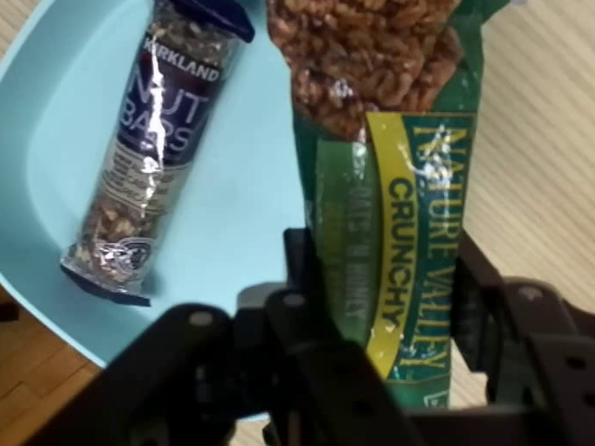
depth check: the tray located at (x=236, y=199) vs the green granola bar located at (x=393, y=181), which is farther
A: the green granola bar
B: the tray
B
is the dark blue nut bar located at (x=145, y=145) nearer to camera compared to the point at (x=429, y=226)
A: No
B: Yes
A
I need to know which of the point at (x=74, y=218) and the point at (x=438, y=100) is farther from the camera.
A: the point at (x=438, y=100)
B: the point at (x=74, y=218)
B
